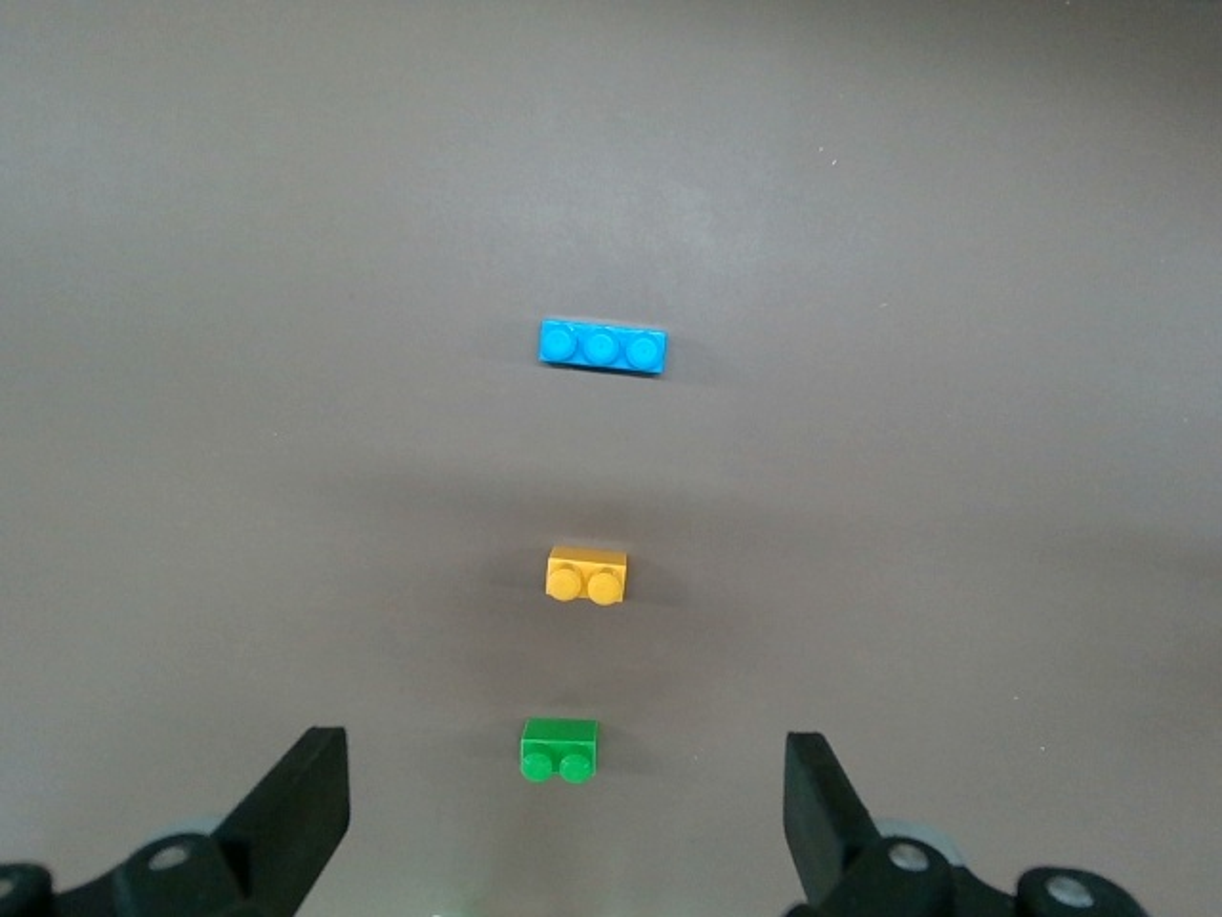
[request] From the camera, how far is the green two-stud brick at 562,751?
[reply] 0.624 meters
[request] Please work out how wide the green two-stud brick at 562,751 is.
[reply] 0.064 meters
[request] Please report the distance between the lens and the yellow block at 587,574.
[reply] 0.592 meters
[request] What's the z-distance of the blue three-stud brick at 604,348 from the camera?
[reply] 0.550 meters
